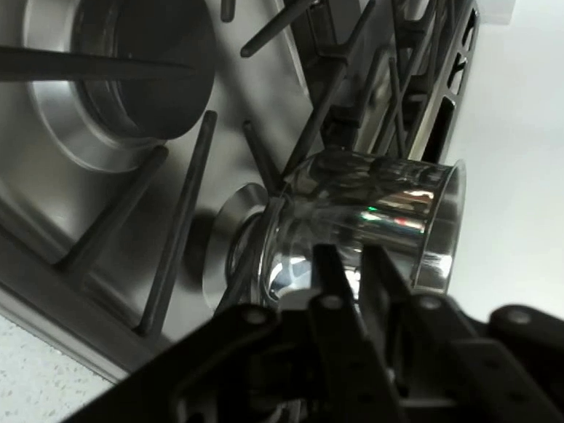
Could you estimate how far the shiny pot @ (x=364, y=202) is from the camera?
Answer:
37.8 centimetres
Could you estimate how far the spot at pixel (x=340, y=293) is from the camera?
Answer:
13.4 centimetres
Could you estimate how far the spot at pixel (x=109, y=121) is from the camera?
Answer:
28.3 centimetres
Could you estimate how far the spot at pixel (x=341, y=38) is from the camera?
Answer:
50.5 centimetres
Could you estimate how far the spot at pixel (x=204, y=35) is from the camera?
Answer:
31.1 centimetres
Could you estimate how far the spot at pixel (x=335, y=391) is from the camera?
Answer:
8.9 centimetres
